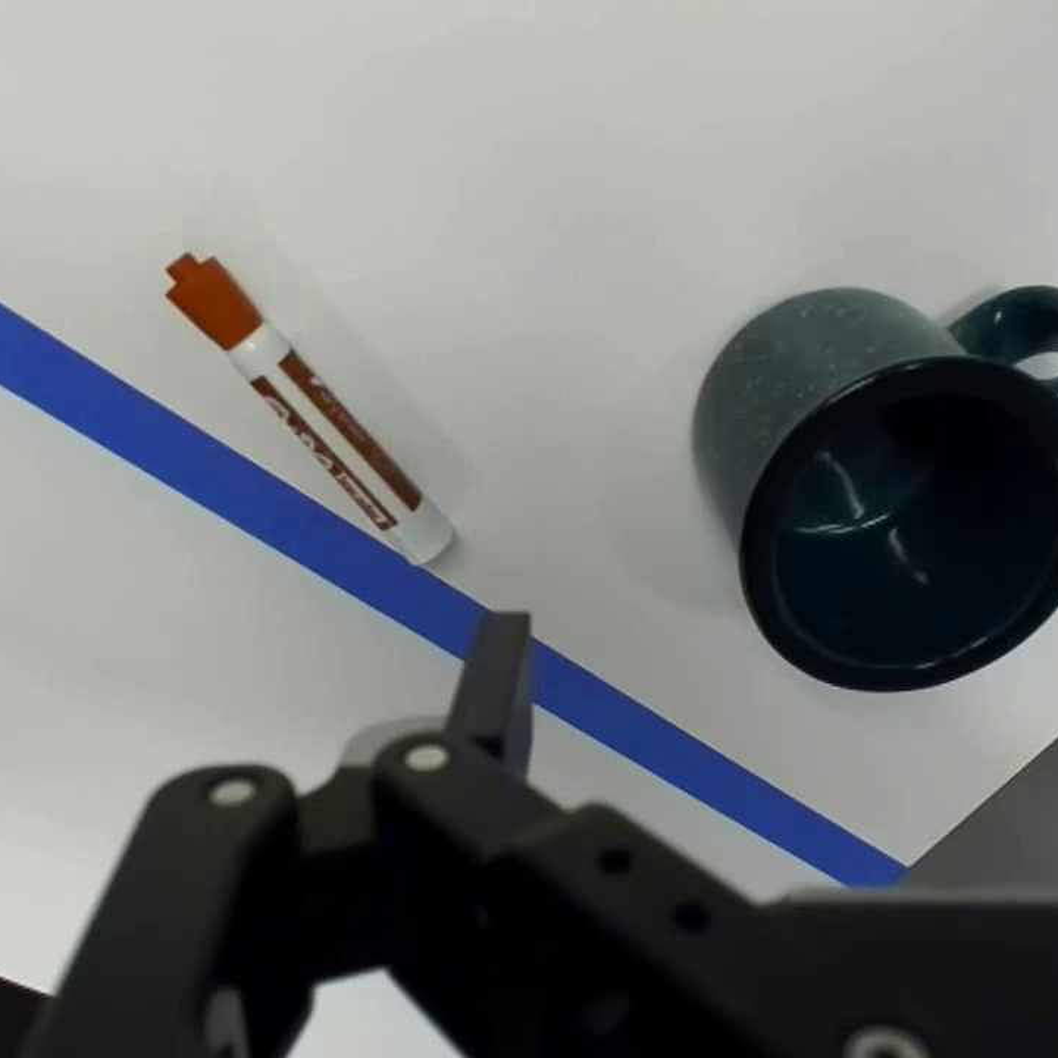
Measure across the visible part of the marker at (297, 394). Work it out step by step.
True span: about 12.3 cm
Opposite edges: (176, 259), (441, 554)
Apparent span = sqrt((441 - 176)^2 + (554 - 259)^2) = 397 px
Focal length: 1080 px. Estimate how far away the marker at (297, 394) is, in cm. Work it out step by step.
Depth = focal length * true span / apparent span = 1080 * 12.3 / 397 = 33.5 cm
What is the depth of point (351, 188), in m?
0.317
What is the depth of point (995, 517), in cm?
32.7
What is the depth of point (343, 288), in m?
0.331
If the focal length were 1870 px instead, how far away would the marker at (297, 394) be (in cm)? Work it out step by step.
Depth = focal length * true span / apparent span = 1870 * 12.3 / 397 = 57.9 cm
